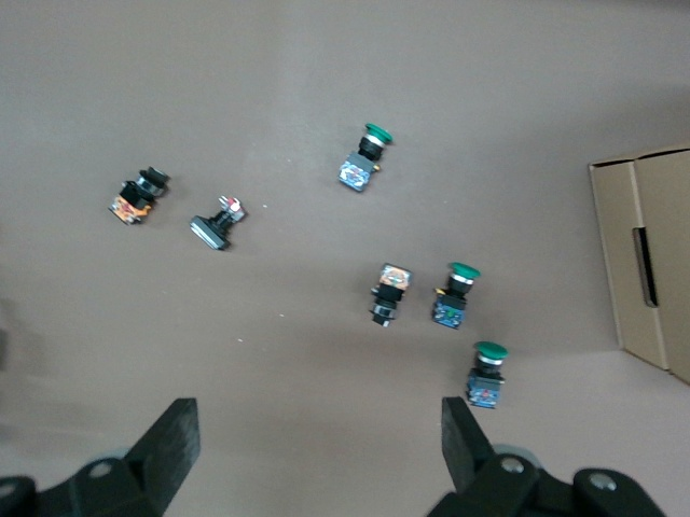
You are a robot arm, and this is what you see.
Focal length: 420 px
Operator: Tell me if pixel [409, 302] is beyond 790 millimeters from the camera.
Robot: No
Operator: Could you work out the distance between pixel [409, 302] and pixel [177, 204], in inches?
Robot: 12.9
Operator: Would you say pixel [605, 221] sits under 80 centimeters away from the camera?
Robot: Yes
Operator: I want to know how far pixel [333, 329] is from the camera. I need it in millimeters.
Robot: 549
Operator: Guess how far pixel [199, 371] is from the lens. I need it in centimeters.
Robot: 56.7
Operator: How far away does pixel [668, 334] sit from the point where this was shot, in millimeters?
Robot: 429
